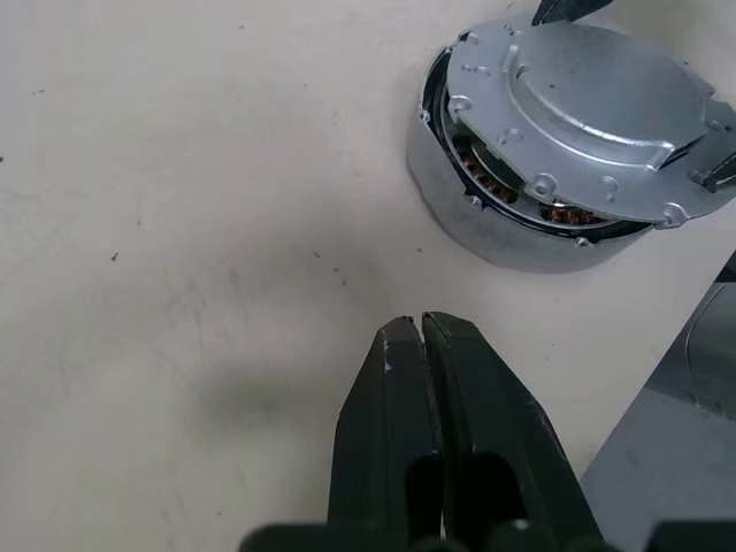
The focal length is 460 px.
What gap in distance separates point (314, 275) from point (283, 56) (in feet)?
0.276

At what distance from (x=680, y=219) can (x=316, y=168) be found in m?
0.103

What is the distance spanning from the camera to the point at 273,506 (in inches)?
4.42

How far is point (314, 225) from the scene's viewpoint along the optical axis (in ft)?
0.466

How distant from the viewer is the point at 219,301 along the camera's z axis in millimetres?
129

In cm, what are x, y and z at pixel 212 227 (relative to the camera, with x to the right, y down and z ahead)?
(-4.7, -1.5, 13.7)

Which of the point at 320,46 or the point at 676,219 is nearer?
the point at 676,219

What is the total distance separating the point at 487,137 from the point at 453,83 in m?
0.020

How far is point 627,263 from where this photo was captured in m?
0.154

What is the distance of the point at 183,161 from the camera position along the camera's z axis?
143mm

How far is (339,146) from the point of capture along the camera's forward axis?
153 millimetres

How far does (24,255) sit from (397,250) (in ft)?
0.347

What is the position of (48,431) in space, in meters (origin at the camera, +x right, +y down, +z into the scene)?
(-0.079, 0.038, 0.111)

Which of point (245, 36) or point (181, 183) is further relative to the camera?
point (245, 36)

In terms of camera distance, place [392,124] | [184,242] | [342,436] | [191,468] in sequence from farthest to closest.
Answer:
[392,124]
[184,242]
[191,468]
[342,436]

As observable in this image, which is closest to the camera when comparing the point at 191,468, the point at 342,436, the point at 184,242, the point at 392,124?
the point at 342,436

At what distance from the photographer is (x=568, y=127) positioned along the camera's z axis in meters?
0.120

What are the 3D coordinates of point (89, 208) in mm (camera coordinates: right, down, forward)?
(-82, -21, 133)

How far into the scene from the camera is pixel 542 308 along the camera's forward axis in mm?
144

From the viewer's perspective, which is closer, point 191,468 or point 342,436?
point 342,436

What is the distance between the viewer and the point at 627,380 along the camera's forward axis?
13.9 centimetres

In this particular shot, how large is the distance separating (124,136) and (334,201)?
69 mm

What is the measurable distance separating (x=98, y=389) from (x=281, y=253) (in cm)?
6.0
